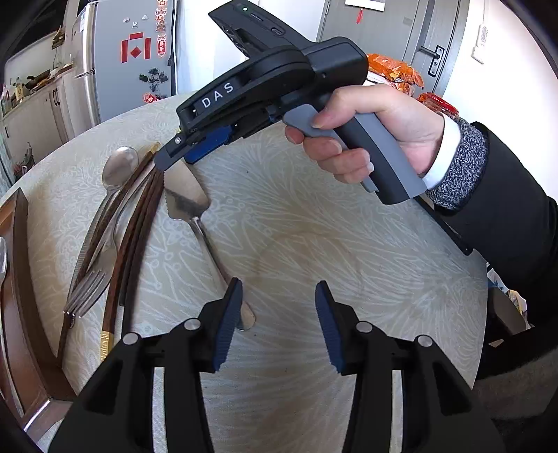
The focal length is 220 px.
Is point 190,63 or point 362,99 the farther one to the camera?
point 190,63

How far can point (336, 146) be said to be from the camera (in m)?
0.13

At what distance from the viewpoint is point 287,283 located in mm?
139

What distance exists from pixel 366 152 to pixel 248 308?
12.5 centimetres

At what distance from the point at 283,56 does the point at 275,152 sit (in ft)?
0.53

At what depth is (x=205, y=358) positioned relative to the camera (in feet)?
0.20

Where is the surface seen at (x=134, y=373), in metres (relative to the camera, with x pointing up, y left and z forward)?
(-0.045, 0.045, 0.045)

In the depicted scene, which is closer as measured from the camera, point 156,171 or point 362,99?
point 362,99

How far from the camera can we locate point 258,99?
0.10m

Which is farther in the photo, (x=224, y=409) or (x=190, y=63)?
(x=190, y=63)

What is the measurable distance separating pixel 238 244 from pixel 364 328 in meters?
0.10

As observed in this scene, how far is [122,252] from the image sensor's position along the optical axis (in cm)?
12.5

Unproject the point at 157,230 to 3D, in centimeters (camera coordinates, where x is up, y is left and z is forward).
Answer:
(0.0, 9.3, 14.9)

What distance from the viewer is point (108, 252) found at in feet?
0.42

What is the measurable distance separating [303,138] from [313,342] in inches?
5.28

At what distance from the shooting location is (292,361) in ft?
0.35

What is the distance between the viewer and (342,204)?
200 millimetres
